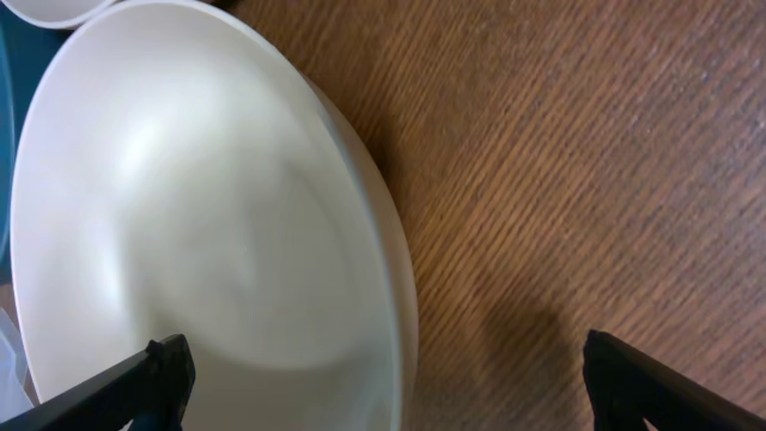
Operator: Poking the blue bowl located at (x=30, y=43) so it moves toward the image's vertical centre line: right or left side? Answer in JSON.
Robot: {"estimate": "left"}
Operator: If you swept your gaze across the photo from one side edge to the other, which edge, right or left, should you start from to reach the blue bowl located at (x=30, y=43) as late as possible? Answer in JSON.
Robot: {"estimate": "right"}
